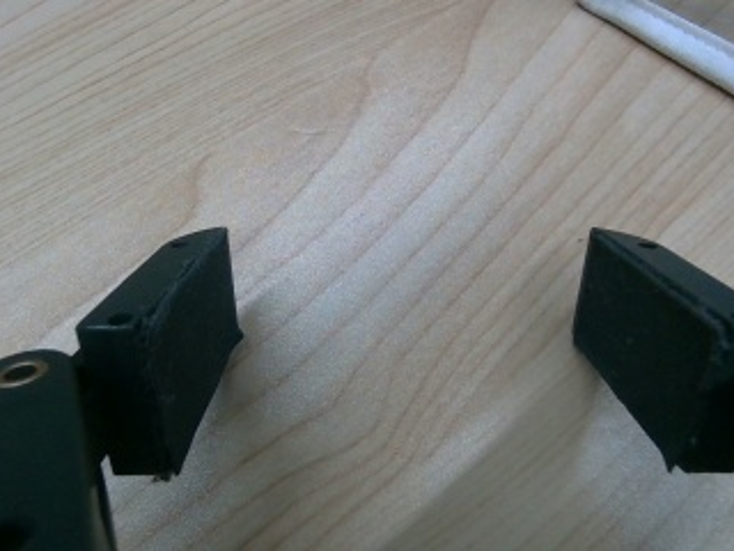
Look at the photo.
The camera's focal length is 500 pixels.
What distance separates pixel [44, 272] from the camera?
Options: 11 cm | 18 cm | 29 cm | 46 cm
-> 11 cm
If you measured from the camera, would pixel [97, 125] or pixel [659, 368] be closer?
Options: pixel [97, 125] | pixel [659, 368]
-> pixel [659, 368]
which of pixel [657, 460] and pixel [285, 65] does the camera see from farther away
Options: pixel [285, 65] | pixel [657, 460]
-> pixel [285, 65]
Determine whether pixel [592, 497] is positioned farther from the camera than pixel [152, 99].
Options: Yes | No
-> No
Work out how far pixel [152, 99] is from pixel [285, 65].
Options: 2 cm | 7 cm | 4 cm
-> 4 cm
